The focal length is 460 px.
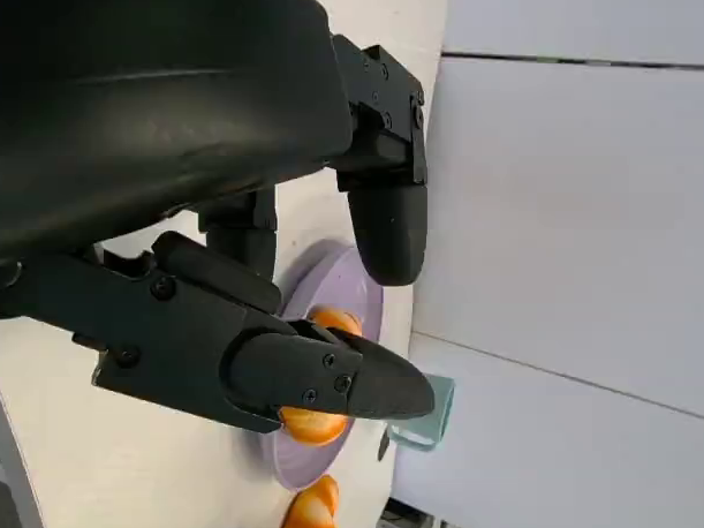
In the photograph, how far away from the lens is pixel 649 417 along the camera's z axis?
56.0 centimetres

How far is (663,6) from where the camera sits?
0.433 meters

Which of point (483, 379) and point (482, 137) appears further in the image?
point (483, 379)

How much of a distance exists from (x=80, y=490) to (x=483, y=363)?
562 mm

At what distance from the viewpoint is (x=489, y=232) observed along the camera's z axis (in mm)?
590

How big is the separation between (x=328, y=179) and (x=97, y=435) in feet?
0.785

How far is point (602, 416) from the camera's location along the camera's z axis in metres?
0.592

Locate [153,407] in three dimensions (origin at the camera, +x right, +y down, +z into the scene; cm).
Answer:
(-9.8, 7.2, 22.5)

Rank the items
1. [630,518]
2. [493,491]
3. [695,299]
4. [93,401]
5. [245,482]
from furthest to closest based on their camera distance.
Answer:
[493,491] > [630,518] > [695,299] > [245,482] > [93,401]

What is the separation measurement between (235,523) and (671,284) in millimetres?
507

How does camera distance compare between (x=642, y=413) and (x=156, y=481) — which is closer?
(x=156, y=481)

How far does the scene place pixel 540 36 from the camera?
0.491 meters

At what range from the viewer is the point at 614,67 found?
0.466 metres

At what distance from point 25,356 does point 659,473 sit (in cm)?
70.5

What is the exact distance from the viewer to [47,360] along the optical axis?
0.168 meters

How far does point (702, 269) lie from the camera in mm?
483

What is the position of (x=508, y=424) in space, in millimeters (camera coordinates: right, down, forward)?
(235, 242, 671)

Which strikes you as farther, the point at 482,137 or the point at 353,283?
the point at 482,137

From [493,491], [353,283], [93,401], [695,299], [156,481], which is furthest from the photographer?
[493,491]

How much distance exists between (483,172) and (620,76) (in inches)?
6.85

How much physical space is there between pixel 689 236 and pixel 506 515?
1.710 feet

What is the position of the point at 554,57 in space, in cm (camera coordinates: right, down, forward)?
(22.2, -22.7, 49.1)

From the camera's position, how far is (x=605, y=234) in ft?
1.707
